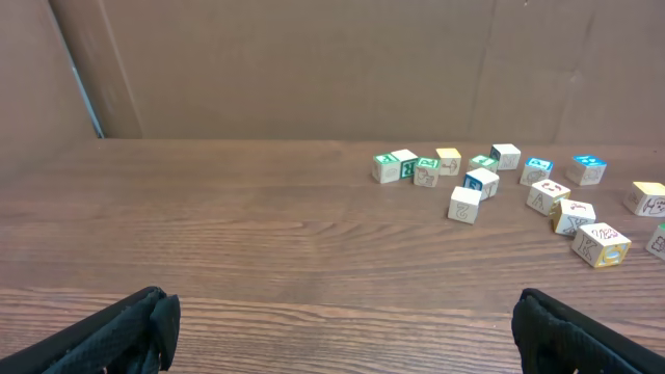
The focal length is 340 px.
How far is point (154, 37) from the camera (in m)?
0.586
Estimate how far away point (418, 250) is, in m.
0.358
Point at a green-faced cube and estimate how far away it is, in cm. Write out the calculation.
Location: (426, 177)
Edges: (425, 186), (428, 158)
Span in pixels = sqrt((428 - 425)^2 + (186 - 158)^2) = 28 px
Actual span ≈ 3.9 cm
Depth = focal length * actual span / span in pixels = 340 * 3.9 / 28 = 47.4 cm
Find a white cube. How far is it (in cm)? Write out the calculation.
Location: (464, 198)
Edges: (460, 220), (467, 190)
Span in pixels = sqrt((467 - 460)^2 + (220 - 190)^2) = 31 px
Actual span ≈ 3.6 cm
Depth = focal length * actual span / span in pixels = 340 * 3.6 / 31 = 39.5 cm
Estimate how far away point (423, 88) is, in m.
0.566
